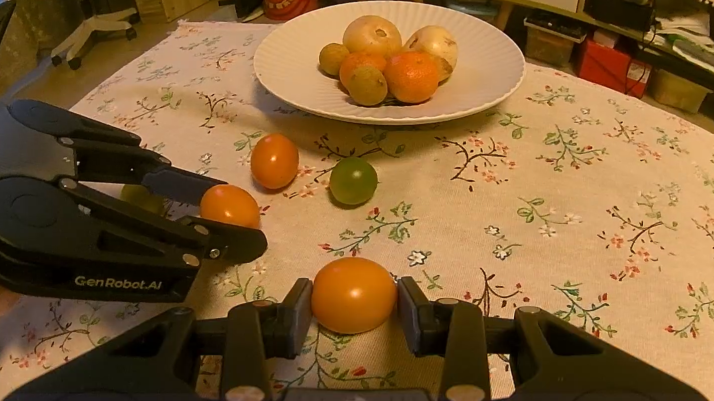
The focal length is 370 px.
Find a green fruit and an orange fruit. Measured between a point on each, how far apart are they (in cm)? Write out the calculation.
Green fruit: at (352, 180), depth ~ 20.6 cm
Orange fruit: at (411, 73), depth ~ 24.1 cm
Difference in the image plane ~ 8.4 cm
Depth difference = 24.1 - 20.6 = 3.5 cm
Total distance = sqrt(difference in the image plane**2 + depth difference**2) = sqrt(8.4**2 + 3.5**2) = 9.1 cm
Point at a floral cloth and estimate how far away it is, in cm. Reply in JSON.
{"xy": [576, 200], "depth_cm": 20.0}
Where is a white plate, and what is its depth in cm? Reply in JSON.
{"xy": [489, 71], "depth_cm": 26.1}
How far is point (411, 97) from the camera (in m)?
0.246
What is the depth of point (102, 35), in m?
1.486
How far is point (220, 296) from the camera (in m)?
0.179
